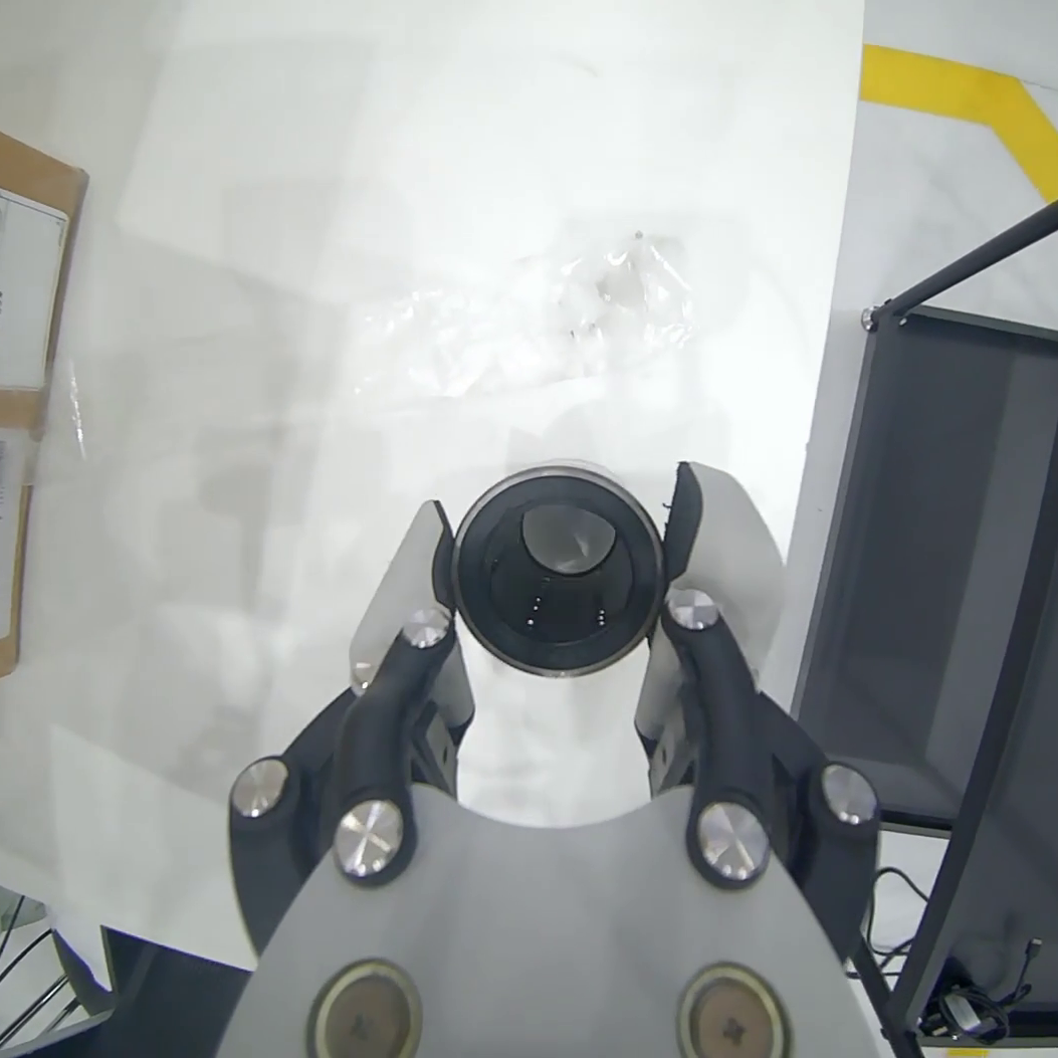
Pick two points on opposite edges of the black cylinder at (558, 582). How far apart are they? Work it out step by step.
Actual size ≈ 4.8 cm
Edges: (558, 465), (558, 676)
Apparent size = 676 − 465 = 211 px
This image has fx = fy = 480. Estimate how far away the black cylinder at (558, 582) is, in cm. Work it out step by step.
Distance = focal length × actual size ÷ apparent size = 480 × 4.8 ÷ 211 = 10.9 cm
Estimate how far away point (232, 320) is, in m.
0.19
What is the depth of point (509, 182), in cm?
17.0
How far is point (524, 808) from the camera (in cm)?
20.2
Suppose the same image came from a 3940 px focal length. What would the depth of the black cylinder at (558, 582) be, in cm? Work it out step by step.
Distance = focal length × actual size ÷ apparent size = 3940 × 4.8 ÷ 211 = 89.6 cm
